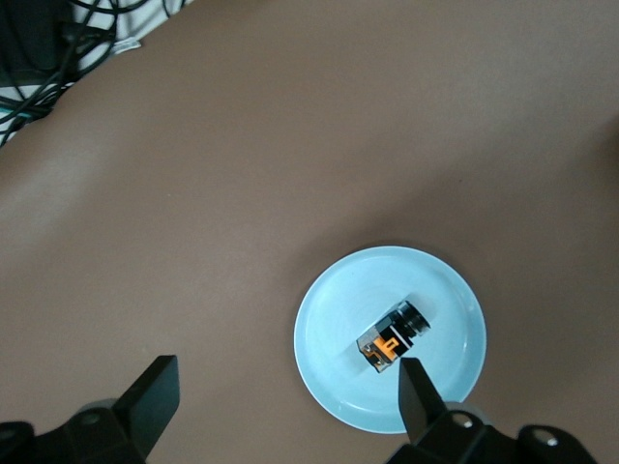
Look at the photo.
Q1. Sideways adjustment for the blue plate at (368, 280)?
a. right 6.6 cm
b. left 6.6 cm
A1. a. right 6.6 cm

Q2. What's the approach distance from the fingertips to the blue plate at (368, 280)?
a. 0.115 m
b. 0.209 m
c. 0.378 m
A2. b. 0.209 m

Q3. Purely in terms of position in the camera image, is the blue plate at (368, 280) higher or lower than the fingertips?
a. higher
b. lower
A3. a. higher

